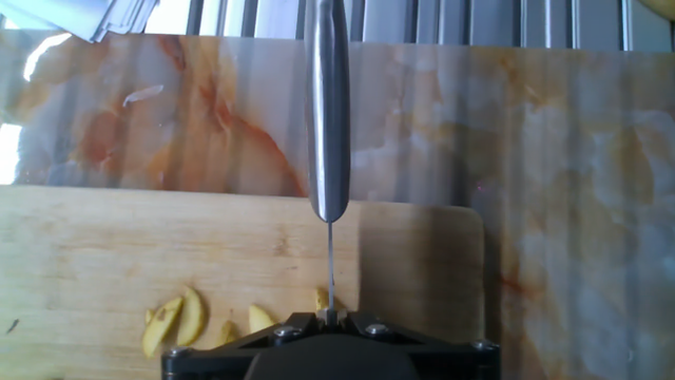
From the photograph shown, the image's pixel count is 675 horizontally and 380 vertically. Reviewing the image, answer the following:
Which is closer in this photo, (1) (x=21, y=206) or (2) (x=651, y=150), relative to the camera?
(1) (x=21, y=206)

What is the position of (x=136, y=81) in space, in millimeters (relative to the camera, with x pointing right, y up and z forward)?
(-146, 74, 343)

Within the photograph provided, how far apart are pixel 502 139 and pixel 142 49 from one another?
268mm

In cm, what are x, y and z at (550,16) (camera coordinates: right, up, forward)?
(15.8, 12.8, 36.2)

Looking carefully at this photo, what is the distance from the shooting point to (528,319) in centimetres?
32.1

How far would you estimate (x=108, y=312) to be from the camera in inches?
11.76

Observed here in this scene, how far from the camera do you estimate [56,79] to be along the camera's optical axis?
34.2 centimetres

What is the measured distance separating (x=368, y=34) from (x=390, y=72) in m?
0.035

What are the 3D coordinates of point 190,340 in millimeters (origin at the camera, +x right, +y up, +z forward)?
(-92, -95, 293)

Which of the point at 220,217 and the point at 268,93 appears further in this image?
the point at 268,93

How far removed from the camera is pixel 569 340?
1.049ft

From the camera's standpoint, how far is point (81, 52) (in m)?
0.346

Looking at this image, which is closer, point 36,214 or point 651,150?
point 36,214

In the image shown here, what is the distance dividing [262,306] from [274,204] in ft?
0.215

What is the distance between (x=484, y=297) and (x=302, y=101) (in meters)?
0.186

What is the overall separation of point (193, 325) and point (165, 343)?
1.9 cm

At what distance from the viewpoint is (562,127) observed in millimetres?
344

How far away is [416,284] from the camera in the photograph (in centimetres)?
30.6

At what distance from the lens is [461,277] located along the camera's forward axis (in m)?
0.308

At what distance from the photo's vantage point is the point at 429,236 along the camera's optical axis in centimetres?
31.2

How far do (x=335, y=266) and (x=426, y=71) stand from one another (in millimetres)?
157
